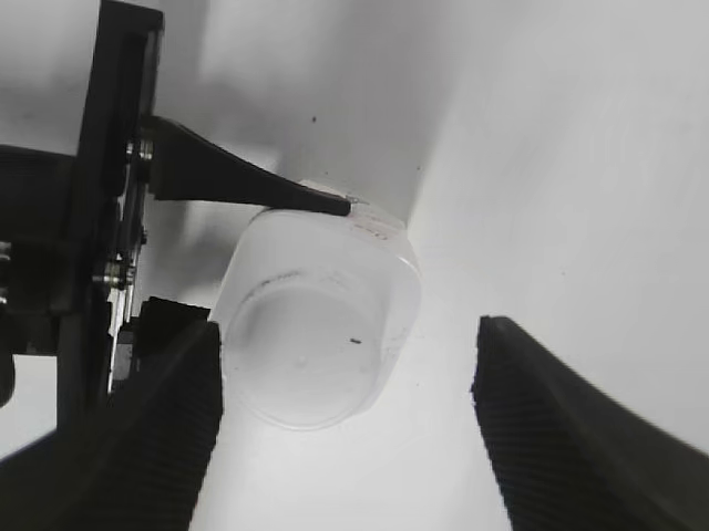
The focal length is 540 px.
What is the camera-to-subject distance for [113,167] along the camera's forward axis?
169mm

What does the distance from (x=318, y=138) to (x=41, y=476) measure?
188 millimetres

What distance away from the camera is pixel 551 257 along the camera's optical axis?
0.831 feet

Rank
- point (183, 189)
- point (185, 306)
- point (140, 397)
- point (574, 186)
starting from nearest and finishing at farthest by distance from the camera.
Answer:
point (140, 397)
point (183, 189)
point (185, 306)
point (574, 186)

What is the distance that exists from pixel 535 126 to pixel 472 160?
0.099ft

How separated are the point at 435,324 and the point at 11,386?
172mm

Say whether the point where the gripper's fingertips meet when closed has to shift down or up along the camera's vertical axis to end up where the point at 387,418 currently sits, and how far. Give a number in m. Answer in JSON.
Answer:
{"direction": "down", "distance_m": 0.063}

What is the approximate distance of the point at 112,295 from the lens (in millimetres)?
186

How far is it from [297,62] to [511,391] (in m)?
0.17

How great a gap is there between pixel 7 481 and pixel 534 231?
0.738 ft

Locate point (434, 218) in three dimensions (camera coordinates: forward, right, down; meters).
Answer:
(0.248, 0.036, -0.012)

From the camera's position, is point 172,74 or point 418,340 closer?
point 172,74

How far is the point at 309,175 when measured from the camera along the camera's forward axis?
24.2 cm

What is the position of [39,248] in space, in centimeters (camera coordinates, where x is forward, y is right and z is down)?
(15.0, -8.7, 0.1)

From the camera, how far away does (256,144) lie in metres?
0.24

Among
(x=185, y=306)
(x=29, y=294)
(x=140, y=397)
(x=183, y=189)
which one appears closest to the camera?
(x=140, y=397)

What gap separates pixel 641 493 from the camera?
0.200ft

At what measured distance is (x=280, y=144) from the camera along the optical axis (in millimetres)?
238

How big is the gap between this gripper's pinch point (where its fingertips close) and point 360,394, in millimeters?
21

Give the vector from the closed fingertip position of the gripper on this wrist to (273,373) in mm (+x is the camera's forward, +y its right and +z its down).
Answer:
(16, -20, 7)

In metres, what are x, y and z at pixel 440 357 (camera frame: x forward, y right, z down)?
(0.268, 0.041, 0.055)

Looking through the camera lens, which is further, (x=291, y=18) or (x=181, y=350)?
(x=291, y=18)

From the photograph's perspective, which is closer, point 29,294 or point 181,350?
point 181,350

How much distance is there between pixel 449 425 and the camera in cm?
27.8

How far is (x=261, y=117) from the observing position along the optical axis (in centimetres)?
23.5

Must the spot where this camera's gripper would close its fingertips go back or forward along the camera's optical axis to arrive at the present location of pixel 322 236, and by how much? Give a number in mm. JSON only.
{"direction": "forward", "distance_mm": 35}

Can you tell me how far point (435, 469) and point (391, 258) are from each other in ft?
0.57
